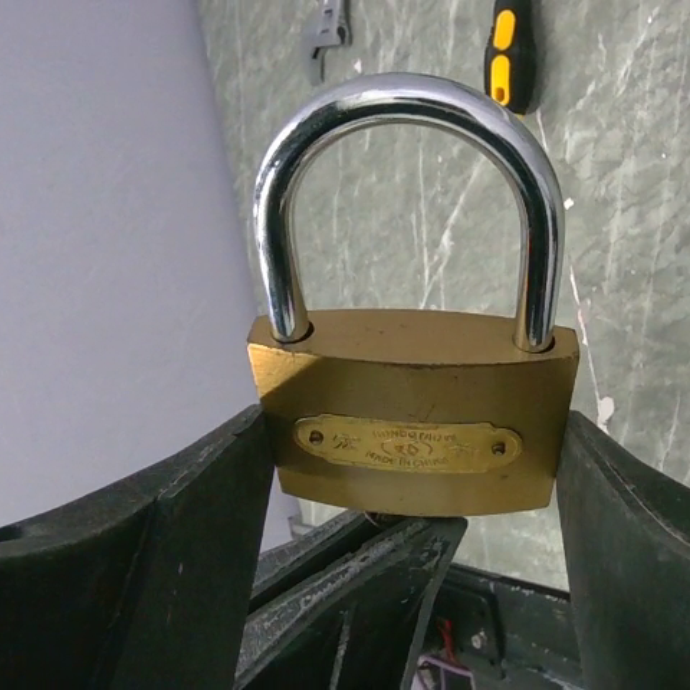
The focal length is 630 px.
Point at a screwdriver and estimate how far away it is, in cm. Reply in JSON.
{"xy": [511, 53], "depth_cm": 36.2}
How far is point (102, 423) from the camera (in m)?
0.689
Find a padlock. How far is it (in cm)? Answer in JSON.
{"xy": [413, 398], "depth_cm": 12.9}
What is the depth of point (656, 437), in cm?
35.5
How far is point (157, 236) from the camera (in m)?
0.750
